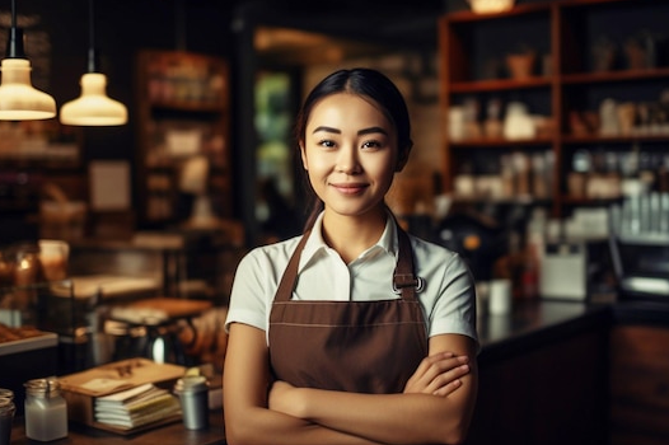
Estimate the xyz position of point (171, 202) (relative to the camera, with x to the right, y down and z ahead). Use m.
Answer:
(-1.47, -0.18, 7.87)

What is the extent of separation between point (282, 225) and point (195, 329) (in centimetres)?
427

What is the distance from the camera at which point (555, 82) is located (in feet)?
18.3

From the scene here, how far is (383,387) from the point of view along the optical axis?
171cm

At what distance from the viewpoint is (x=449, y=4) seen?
6217mm

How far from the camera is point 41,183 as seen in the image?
6875mm

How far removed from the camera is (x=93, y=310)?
11.1 ft

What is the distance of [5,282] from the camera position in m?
2.55

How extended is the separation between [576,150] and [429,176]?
1.68 meters

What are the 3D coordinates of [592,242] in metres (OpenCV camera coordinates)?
(1.26, 0.10, 4.29)

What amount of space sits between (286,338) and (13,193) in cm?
550

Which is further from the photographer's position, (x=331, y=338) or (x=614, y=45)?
(x=614, y=45)

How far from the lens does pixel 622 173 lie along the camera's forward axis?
5537mm

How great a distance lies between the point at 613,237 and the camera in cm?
429

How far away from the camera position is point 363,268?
5.92 ft

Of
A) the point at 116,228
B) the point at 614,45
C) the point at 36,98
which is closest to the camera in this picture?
the point at 36,98

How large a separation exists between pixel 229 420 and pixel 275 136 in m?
10.3

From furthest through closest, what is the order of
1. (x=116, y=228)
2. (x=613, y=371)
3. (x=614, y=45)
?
(x=116, y=228), (x=614, y=45), (x=613, y=371)

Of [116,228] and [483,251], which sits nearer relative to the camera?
[483,251]

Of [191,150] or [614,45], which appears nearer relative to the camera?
[614,45]

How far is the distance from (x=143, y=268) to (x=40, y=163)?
74.7 inches

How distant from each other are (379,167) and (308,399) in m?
0.47

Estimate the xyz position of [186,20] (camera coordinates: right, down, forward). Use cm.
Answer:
(-138, -188, 816)
